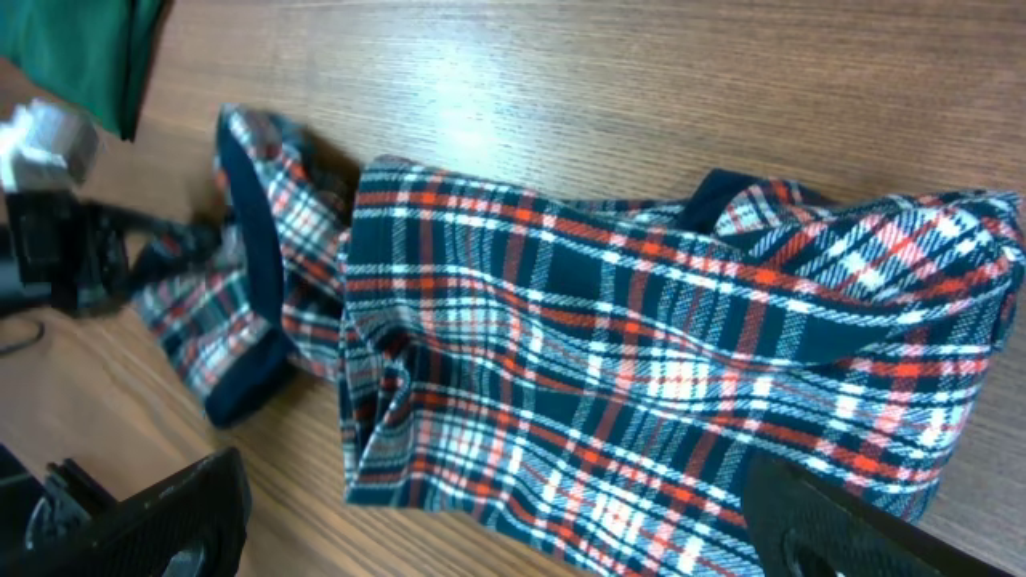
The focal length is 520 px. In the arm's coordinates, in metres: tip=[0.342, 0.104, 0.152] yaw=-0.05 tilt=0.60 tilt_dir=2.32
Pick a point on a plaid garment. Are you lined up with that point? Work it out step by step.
Plaid garment: at (763, 355)
Spot straight below the gripper: (648, 369)
Gap right in the image: about 0.042 m
Gap up in the image: about 0.010 m
Image right, in the arm's axes = (cos(yaw), sin(yaw)) = (cos(-0.05), sin(-0.05)) = (0.999, -0.050)
Image up, in the arm's axes = (-sin(yaw), cos(yaw)) = (0.050, 0.999)
Move = gap right * image right + gap up * image up = 0.042 * (0.999, -0.050) + 0.010 * (0.050, 0.999) = (0.042, 0.008) m
New position = tip + move = (0.342, 0.104) + (0.042, 0.008) = (0.384, 0.112) m
Length of the move = sqrt(0.042^2 + 0.008^2) = 0.043 m
Lined up (within 0.02 m)? 0.043 >= 0.02, so no
